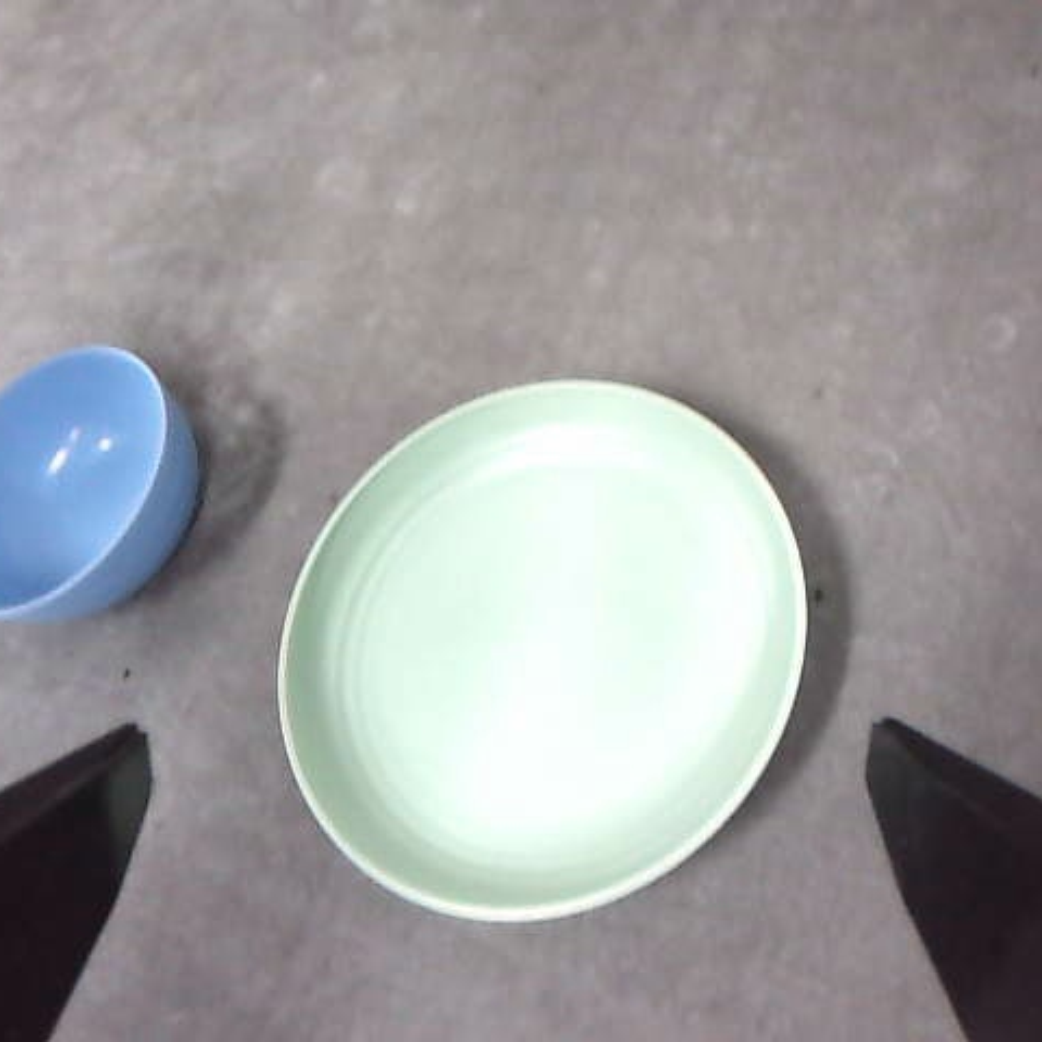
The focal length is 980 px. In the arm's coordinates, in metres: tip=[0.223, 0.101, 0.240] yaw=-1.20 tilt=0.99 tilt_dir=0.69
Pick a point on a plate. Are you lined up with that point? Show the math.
Plate: at (543, 645)
Going straight down, the gripper lands at: (816, 964)
Gap right in the picture ≈ -0.079 m
Gap up in the picture ≈ 0.110 m
Picture right, in the arm's axes = (cos(yaw), sin(yaw)) = (cos(-1.20), sin(-1.20)) = (0.362, -0.932)
Picture up, in the arm's axes = (-sin(yaw), cos(yaw)) = (0.932, 0.362)
Move = gap right × picture right + gap up × picture up = -0.079 × (0.362, -0.932) + 0.110 × (0.932, 0.362) = (0.074, 0.113) m
New position = tip + move = (0.223, 0.101) + (0.074, 0.113) = (0.297, 0.214) m
Length of the move = √(0.074² + 0.113²) = 0.135 m
Lined up (within 0.02 m)? 0.135 ≥ 0.02, so no
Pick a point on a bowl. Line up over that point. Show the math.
Bowl: at (57, 485)
Going straight down, the gripper lands at: (816, 964)
Gap right in the picture ≈ -0.329 m
Gap up in the picture ≈ 0.231 m
Picture right, in the arm's axes = (cos(yaw), sin(yaw)) = (cos(-1.20), sin(-1.20)) = (0.362, -0.932)
Picture up, in the arm's axes = (-sin(yaw), cos(yaw)) = (0.932, 0.362)
Move = gap right × picture right + gap up × picture up = -0.329 × (0.362, -0.932) + 0.231 × (0.932, 0.362) = (0.096, 0.390) m
New position = tip + move = (0.223, 0.101) + (0.096, 0.390) = (0.319, 0.491) m
Length of the move = √(0.096² + 0.390²) = 0.402 m
Lined up before the move (within 0.02 m)? 0.402 ≥ 0.02, so no
